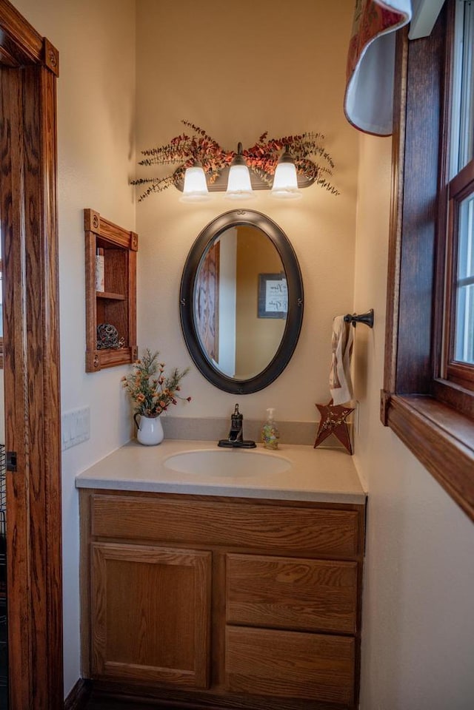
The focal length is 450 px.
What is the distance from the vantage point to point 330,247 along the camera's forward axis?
6.58 ft

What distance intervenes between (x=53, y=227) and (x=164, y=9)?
1.36m

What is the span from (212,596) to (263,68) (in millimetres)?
2157

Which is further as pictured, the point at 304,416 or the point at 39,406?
the point at 304,416

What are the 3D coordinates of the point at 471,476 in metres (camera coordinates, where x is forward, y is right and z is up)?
(0.54, 0.28, -0.15)

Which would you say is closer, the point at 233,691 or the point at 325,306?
the point at 233,691

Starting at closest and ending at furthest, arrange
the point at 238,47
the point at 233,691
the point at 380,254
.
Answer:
the point at 380,254 → the point at 233,691 → the point at 238,47

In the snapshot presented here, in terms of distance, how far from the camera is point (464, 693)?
573 mm

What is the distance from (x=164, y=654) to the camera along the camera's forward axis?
159cm

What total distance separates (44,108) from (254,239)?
38.6 inches

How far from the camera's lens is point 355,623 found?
149cm

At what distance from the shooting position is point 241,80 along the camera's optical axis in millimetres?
2020

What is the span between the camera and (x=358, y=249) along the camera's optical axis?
189 cm

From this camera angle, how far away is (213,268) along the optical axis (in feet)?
6.83

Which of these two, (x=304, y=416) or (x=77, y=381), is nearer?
(x=77, y=381)

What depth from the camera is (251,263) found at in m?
2.05

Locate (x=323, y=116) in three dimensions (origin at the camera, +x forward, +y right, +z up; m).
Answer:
(1.97, 0.38, 1.04)

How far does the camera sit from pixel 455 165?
0.97 m

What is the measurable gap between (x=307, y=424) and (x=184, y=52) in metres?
1.77

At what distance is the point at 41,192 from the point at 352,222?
127cm

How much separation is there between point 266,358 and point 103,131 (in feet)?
3.73

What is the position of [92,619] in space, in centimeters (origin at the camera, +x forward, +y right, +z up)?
(162, -52, -94)

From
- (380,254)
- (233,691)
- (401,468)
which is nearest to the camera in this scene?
(401,468)
